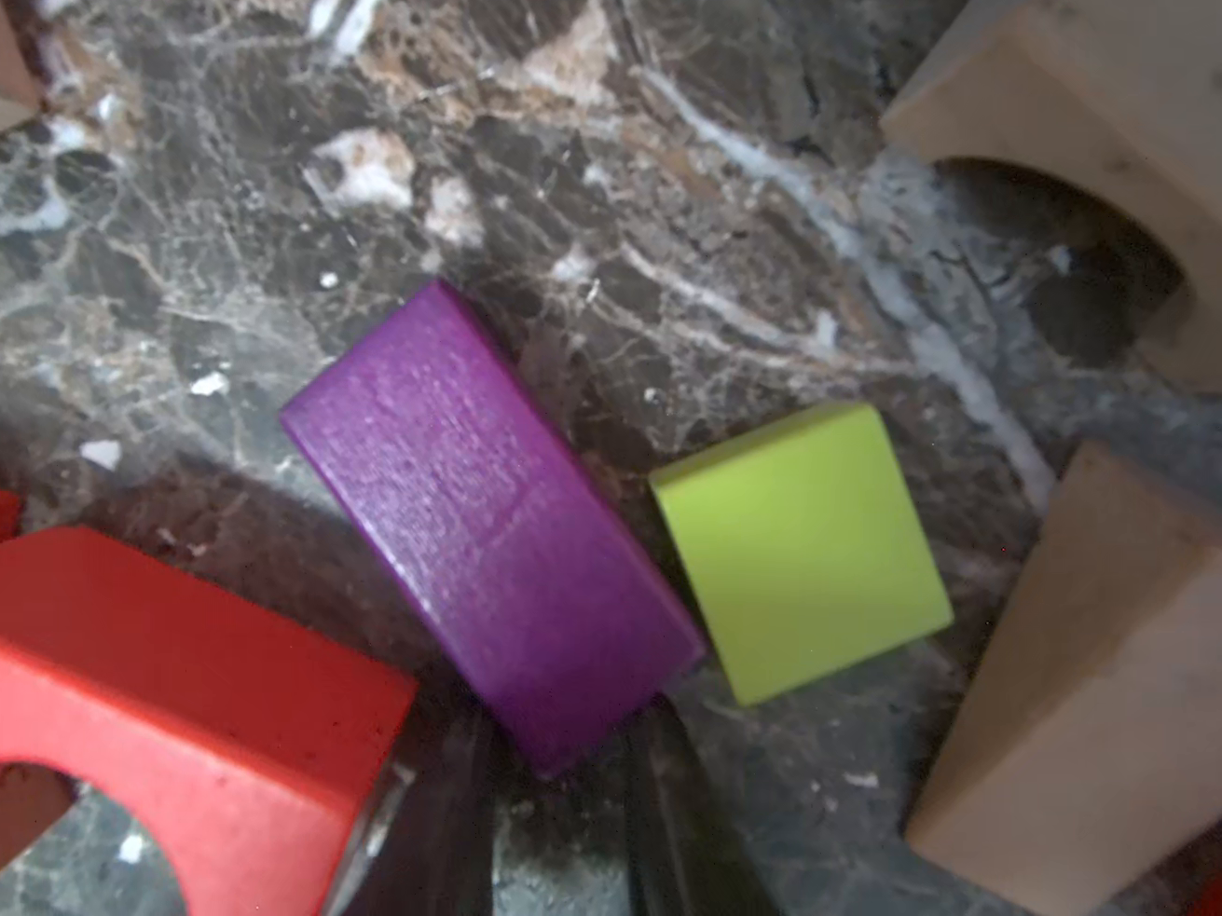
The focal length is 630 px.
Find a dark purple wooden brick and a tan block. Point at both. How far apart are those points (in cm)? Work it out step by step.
Dark purple wooden brick: pixel (556, 619), depth: about 8.4 cm
Tan block: pixel (1185, 657), depth: about 7.7 cm
Offset in the image plane: about 7.7 cm
Depth offset = 8.4 - 7.7 = 0.7 cm
Distance = sqrt(offset in the image plane^2 + depth offset^2) = sqrt(7.7^2 + 0.7^2) = 7.7 cm
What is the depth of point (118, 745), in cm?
7.0
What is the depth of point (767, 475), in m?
0.082
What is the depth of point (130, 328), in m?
0.099
